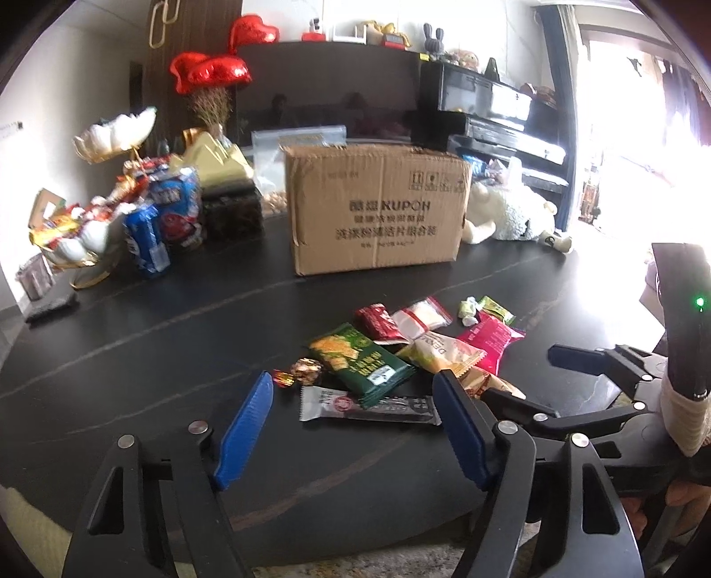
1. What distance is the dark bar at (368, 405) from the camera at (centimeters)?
18.6cm.
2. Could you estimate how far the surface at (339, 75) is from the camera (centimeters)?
124.9cm.
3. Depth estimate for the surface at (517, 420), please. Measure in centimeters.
11.0cm.
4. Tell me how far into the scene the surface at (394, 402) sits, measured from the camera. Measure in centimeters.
19.2cm.
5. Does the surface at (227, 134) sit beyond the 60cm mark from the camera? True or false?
True.
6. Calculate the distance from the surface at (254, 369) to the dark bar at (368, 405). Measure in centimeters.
10.9cm.
